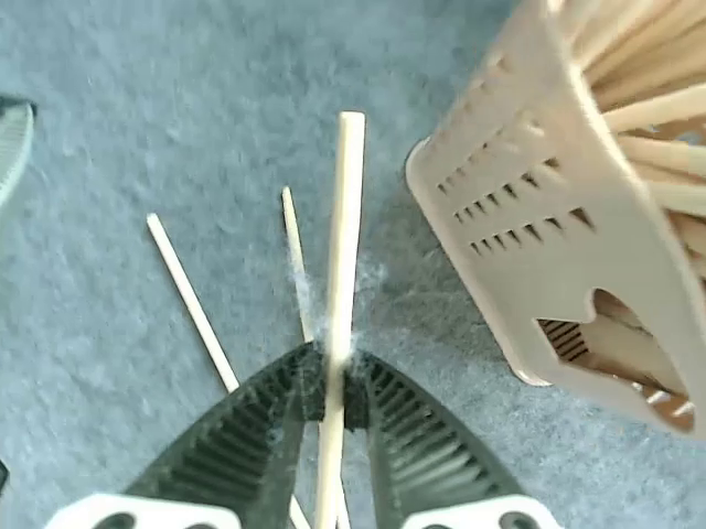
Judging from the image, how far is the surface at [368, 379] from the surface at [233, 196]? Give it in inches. Just about 6.5 in.
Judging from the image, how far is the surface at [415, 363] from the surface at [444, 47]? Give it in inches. Just about 6.7 in.
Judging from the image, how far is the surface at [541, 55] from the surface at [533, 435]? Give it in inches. Just about 8.0 in.
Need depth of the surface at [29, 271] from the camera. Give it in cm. Depth: 23.7 cm.
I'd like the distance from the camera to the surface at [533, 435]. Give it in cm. I'd say 26.0 cm.
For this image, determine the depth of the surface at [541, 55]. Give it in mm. It's about 121 mm away.
